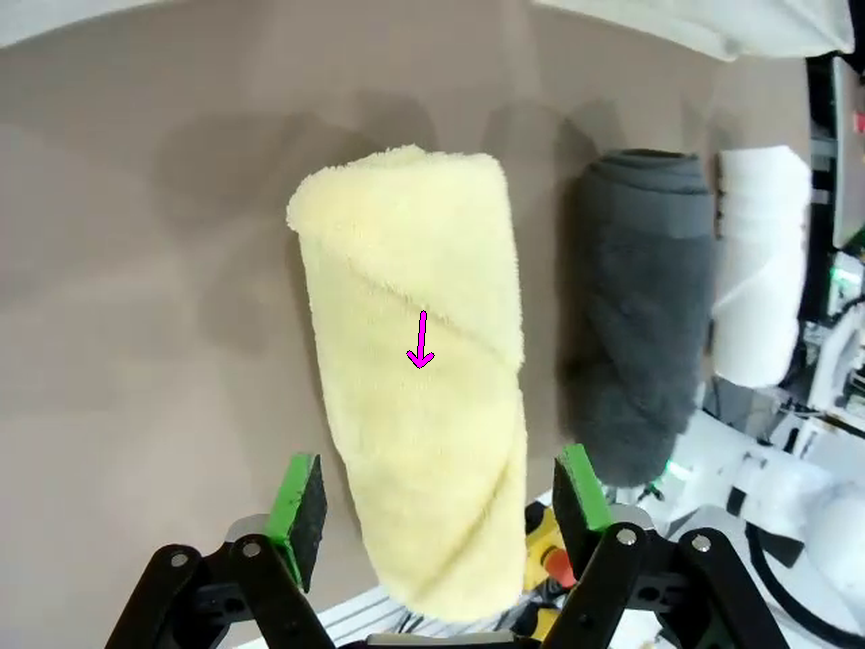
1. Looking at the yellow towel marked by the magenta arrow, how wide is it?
78 millimeters
